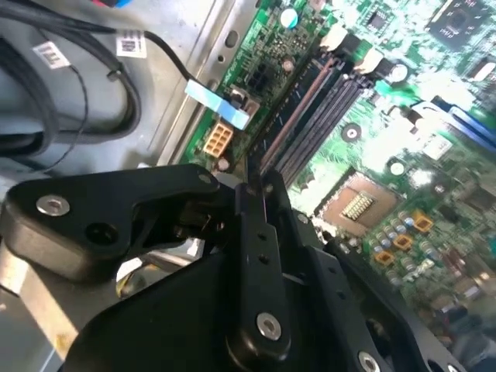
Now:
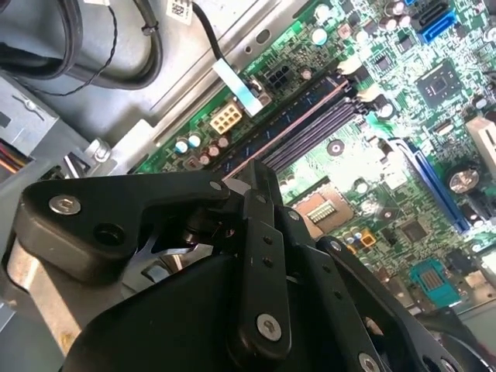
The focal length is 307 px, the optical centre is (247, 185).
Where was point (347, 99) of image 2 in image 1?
[345, 76]
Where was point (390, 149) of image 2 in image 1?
[418, 116]
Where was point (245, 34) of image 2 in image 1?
[213, 43]
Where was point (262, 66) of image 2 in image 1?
[239, 71]
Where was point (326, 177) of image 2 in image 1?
[351, 167]
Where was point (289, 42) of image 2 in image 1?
[259, 35]
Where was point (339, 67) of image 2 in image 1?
[321, 44]
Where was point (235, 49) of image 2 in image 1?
[208, 63]
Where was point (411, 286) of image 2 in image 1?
[495, 262]
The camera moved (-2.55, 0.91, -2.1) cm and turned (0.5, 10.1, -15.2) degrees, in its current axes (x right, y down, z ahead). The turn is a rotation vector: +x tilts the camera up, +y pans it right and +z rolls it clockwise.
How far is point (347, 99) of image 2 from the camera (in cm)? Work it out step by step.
In image 1: (345, 76)
Lens distortion: small
With the camera's turn undone = (345, 76) rotated by (-0.5, -10.1, 15.2) degrees = (312, 105)
Parallax in x = 312 - 347 = -35 px
Pixels from centre = 312 - 247 = 65 px
Depth = (focal length * move right - pixels from centre * move ahead) / parallax = (307 * (-2.55) - 65 * (-2.1)) / (-35) = (-782.85 - (-136.5)) / (-35) = -646.35 / (-35) = 18.5 cm
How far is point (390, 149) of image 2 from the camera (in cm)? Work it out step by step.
In image 1: (418, 116)
Lens distortion: small
With the camera's turn undone = (418, 116) rotated by (-0.5, -10.1, 15.2) degrees = (364, 161)
Parallax in x = 364 - 390 = -26 px
Pixels from centre = 364 - 247 = 117 px
Depth = (focal length * move right - pixels from centre * move ahead) / parallax = (307 * (-2.55) - 117 * (-2.1)) / (-26) = (-782.85 - (-245.7)) / (-26) = -537.15 / (-26) = 20.7 cm
